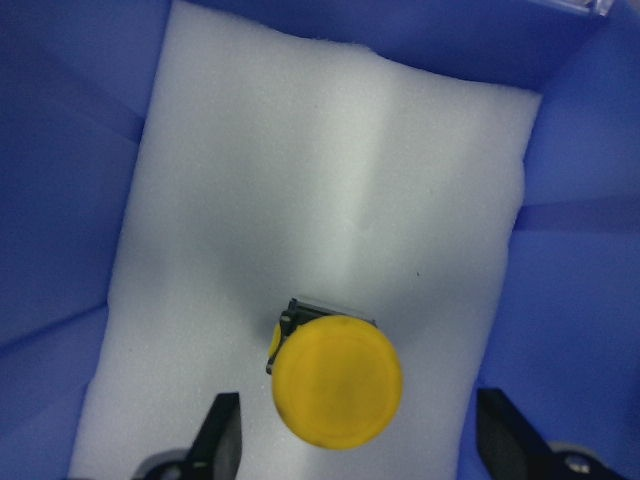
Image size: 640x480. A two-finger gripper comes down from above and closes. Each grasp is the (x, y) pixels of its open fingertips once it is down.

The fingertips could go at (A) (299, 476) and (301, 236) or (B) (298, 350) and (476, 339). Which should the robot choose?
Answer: A

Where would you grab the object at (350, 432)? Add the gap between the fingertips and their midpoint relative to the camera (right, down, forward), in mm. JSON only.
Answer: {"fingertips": [[244, 385], [413, 329]], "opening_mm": 62, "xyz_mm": [3, 41, 163]}

